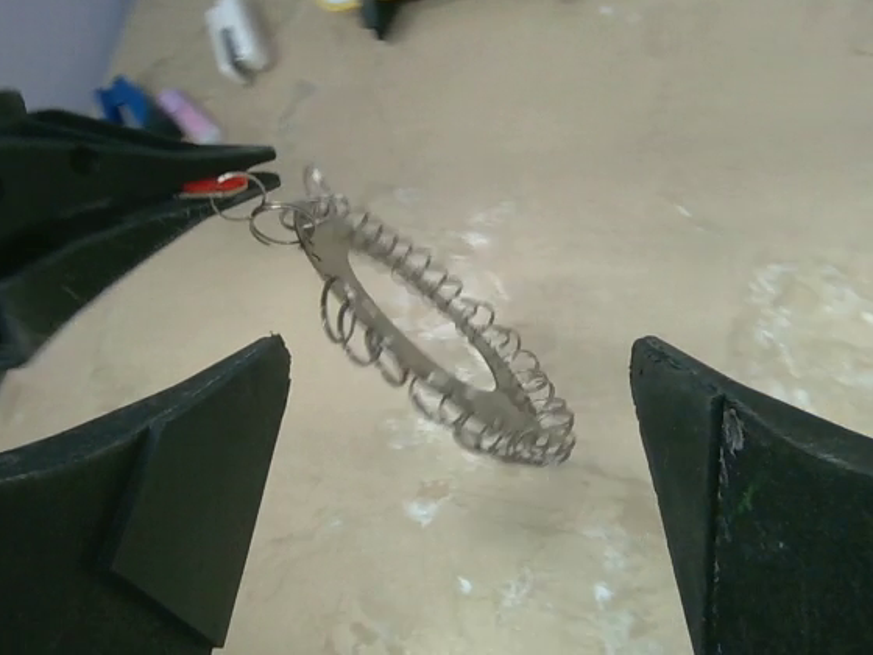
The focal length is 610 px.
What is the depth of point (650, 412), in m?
0.134
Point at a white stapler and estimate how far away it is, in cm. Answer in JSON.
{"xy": [239, 46], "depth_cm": 56.4}
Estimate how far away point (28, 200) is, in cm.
14.6
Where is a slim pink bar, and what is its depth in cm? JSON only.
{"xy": [190, 117], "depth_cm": 58.5}
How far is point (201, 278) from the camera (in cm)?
52.8
